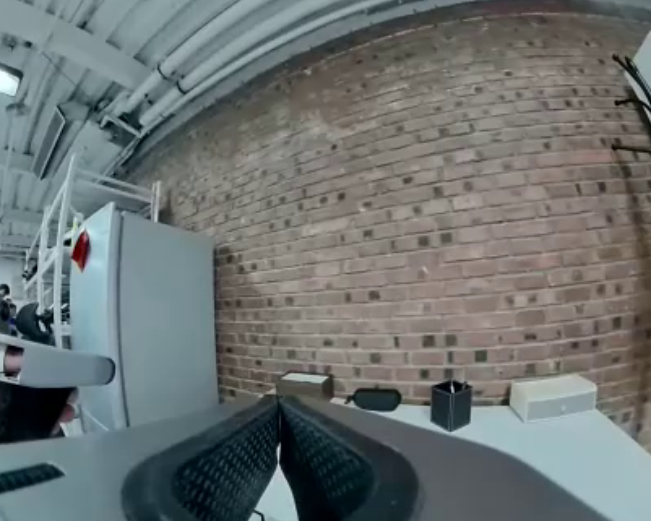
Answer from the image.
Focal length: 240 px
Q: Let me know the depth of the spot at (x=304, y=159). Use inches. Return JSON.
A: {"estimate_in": 43.4}
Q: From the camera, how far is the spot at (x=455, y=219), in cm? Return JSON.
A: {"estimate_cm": 85.1}
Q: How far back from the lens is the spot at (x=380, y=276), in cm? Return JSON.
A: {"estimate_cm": 92.2}
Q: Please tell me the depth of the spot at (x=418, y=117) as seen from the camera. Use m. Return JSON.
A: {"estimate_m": 0.935}
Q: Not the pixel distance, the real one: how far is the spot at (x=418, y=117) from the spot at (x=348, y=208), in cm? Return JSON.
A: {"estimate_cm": 48.3}
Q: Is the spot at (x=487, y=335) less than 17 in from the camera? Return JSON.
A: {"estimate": false}
